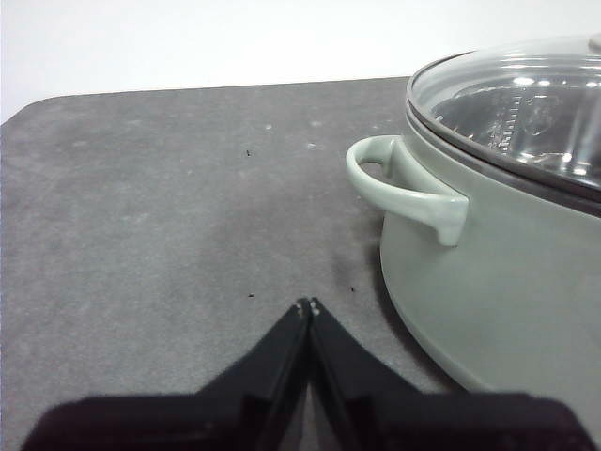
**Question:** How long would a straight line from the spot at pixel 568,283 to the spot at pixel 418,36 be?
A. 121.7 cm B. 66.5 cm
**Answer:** B

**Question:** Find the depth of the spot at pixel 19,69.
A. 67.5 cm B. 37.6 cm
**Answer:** A

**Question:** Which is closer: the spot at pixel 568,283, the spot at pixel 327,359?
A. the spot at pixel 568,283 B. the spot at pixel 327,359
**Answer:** B

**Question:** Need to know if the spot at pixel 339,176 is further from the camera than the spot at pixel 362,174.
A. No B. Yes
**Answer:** B

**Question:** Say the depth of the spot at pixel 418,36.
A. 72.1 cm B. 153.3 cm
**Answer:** A

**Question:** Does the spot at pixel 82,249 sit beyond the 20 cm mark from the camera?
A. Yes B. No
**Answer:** A

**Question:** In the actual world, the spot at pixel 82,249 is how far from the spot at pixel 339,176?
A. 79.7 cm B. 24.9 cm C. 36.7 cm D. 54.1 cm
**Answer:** B

